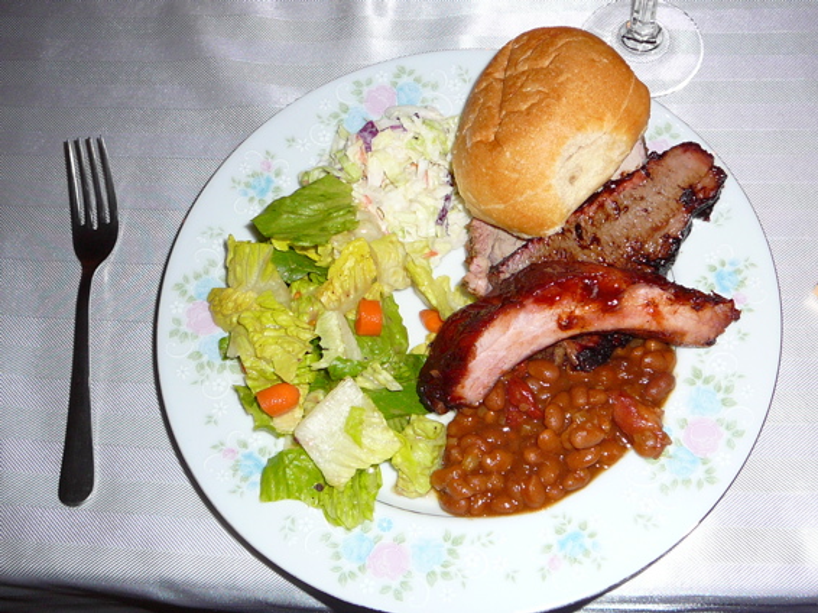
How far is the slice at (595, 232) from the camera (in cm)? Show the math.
Edge pixels: (463, 282), (723, 186)
Physical size ~ 12.7 cm
Size in pixels = sqrt((723 - 463)**2 + (282 - 186)**2) = 277 px
Focal length ~ 940 px
Distance = focal length * physical size / size in pixels = 940 * 12.7 / 277 = 43.1 cm
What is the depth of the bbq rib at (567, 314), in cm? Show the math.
Edge pixels: (418, 382), (735, 302)
Physical size ~ 14.1 cm
Size in pixels = sqrt((735 - 418)**2 + (382 - 302)**2) = 327 px
Distance = focal length * physical size / size in pixels = 940 * 14.1 / 327 = 40.5 cm
